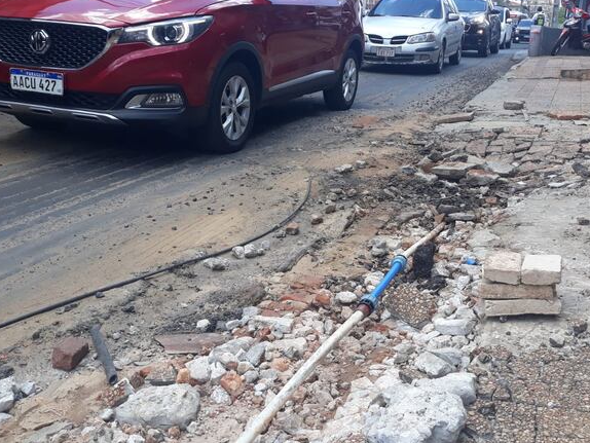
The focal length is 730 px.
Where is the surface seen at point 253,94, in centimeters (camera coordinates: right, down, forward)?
(-39, -119, 675)

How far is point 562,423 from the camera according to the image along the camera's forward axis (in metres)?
2.41

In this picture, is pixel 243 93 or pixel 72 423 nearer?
pixel 72 423

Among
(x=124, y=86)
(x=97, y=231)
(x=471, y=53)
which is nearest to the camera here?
(x=97, y=231)

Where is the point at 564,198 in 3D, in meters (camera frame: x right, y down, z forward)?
(1.89, -0.16, 5.03)

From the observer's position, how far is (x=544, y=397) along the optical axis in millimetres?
2555

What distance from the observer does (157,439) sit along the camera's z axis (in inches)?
96.7

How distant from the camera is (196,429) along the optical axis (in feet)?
8.30

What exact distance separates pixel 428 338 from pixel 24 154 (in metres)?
4.13

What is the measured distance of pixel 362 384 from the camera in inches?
108

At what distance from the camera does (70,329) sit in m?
3.27

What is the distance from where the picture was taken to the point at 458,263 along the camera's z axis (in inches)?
158

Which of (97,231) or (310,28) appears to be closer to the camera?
(97,231)

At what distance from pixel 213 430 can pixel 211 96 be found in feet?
12.8

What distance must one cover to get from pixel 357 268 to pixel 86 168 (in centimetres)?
270

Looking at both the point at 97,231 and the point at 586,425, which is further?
the point at 97,231

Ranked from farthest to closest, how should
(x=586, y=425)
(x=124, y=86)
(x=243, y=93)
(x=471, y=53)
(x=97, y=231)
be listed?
1. (x=471, y=53)
2. (x=243, y=93)
3. (x=124, y=86)
4. (x=97, y=231)
5. (x=586, y=425)

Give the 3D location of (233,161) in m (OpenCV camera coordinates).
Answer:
(-0.52, -0.51, 6.24)

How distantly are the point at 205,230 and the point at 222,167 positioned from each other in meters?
1.61

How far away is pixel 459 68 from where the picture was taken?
17.2m

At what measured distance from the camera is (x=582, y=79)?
42.3 ft

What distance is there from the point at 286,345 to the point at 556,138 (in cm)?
493

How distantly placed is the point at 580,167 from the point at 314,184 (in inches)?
86.6
